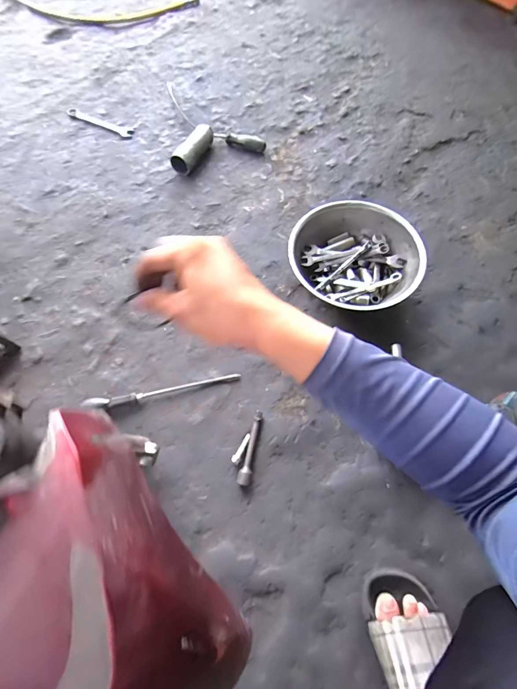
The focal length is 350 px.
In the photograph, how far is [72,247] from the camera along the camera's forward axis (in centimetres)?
80.7

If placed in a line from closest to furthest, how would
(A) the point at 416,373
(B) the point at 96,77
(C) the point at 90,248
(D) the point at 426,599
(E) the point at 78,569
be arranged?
(E) the point at 78,569
(A) the point at 416,373
(D) the point at 426,599
(C) the point at 90,248
(B) the point at 96,77

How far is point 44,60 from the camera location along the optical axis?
1.043m

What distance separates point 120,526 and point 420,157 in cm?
103.7

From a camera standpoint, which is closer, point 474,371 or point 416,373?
point 416,373

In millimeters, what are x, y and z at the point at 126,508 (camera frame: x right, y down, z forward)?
(-105, 130, 280)

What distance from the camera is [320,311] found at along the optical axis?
75.6 cm

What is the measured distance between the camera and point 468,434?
26.0 centimetres

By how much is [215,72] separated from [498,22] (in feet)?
2.992

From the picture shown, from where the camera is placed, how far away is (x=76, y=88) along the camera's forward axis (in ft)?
3.258

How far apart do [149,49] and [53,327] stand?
3.011ft

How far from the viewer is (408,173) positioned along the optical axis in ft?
2.948

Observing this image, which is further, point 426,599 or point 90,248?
point 90,248

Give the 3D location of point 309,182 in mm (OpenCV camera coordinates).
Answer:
(126, -402, 873)

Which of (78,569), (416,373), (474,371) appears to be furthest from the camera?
(474,371)

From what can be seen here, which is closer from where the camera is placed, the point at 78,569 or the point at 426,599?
the point at 78,569

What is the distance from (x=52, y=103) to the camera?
96.3cm

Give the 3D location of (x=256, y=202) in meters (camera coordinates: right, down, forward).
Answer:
(-0.006, -0.340, 0.842)

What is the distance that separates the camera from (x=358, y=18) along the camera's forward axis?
1.113 meters

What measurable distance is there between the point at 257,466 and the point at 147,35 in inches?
51.07

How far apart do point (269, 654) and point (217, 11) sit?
65.42 inches

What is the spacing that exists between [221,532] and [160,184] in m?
0.785

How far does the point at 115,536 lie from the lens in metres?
0.248
